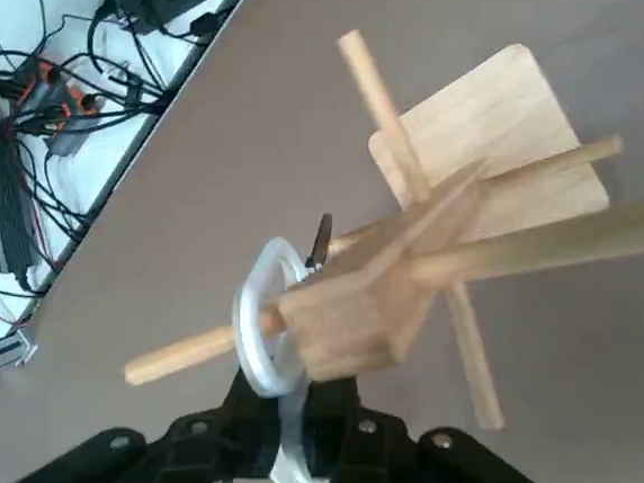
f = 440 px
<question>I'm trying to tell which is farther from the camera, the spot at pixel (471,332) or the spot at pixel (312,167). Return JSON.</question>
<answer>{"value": "spot at pixel (312,167)"}</answer>
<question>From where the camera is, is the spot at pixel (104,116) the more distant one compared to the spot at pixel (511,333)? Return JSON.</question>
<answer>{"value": true}</answer>
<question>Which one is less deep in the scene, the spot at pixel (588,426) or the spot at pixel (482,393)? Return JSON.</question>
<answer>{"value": "spot at pixel (482,393)"}</answer>
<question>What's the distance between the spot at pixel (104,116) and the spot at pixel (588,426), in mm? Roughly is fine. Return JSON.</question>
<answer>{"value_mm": 637}</answer>
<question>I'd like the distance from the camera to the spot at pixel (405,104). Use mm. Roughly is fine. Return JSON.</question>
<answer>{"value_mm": 410}</answer>
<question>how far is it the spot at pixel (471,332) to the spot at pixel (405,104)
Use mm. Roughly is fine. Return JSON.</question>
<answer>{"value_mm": 274}</answer>
